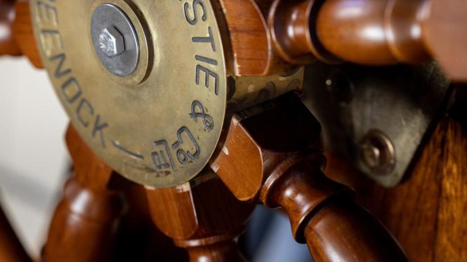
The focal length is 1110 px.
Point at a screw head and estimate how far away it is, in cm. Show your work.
Position in the image: (377, 152)
Edge pixels: (368, 131), (386, 173)
Span in pixels = sqrt((386 - 368)^2 + (173 - 131)^2) = 46 px
Actual span: about 4.1 cm
Depth = focal length * actual span / span in pixels = 1110 * 4.1 / 46 = 98.9 cm
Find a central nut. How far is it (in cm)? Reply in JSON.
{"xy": [115, 36], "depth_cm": 86.2}
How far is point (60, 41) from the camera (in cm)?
94.8
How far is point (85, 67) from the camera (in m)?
0.932
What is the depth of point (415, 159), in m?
0.966
